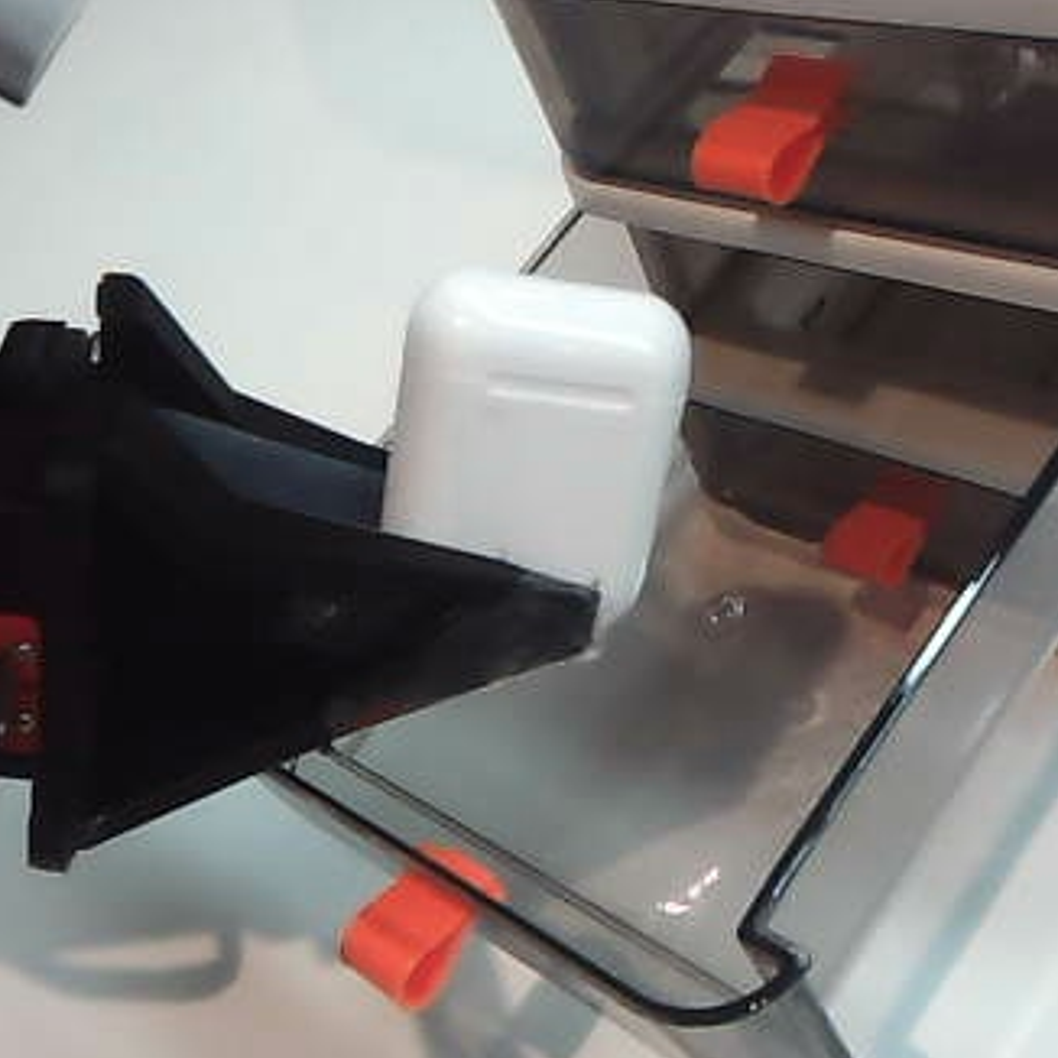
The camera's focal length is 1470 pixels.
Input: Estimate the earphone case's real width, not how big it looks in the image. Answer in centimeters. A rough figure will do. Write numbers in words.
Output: Four centimetres.
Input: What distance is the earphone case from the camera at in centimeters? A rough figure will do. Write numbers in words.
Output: Twenty-one centimetres.
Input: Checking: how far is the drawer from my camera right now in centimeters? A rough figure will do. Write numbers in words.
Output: Twenty centimetres.
